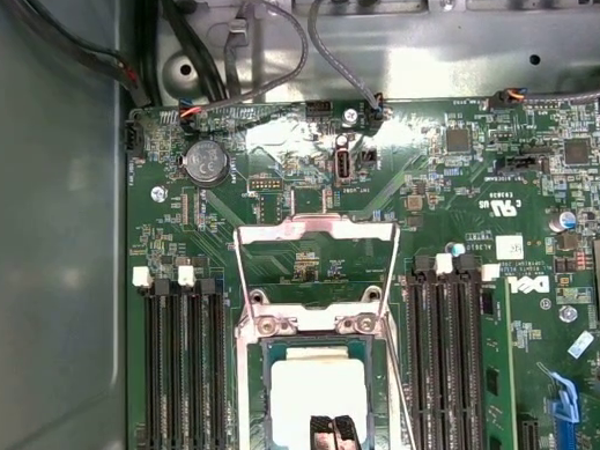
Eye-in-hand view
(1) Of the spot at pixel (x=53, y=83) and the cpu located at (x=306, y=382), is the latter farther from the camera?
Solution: yes
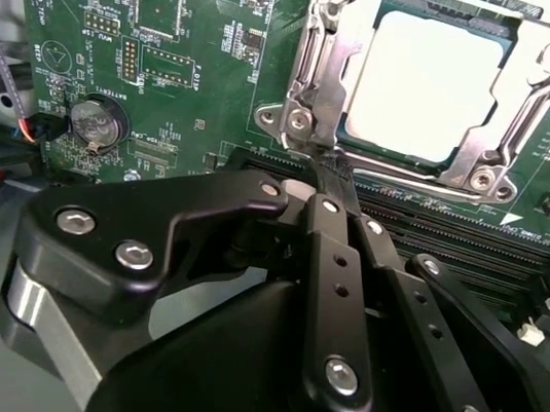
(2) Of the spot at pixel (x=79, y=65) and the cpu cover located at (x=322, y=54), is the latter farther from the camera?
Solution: no
